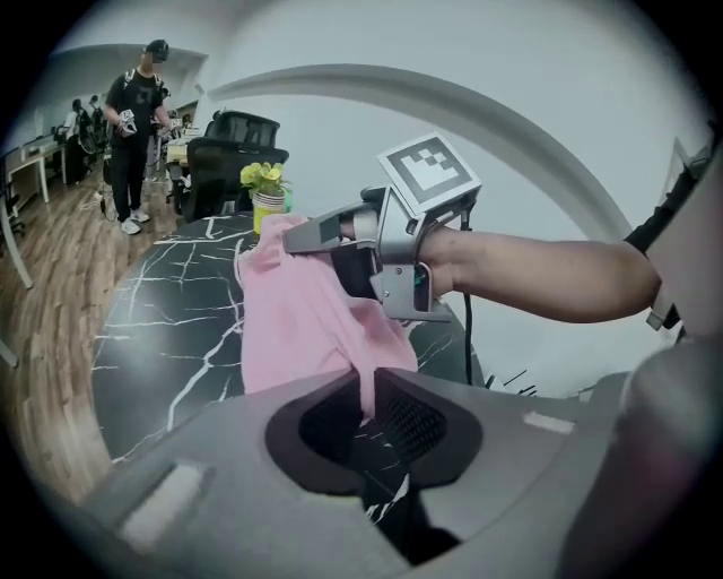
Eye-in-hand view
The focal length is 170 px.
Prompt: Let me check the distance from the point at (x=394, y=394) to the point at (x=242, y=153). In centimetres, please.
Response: 99 centimetres

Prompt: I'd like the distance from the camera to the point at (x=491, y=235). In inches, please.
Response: 5 inches

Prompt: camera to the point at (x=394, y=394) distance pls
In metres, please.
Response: 0.09 metres

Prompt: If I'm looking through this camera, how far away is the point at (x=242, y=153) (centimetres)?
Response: 55 centimetres

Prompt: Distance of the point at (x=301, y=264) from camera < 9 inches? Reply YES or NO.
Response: YES

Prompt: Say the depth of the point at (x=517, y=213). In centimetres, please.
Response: 58 centimetres

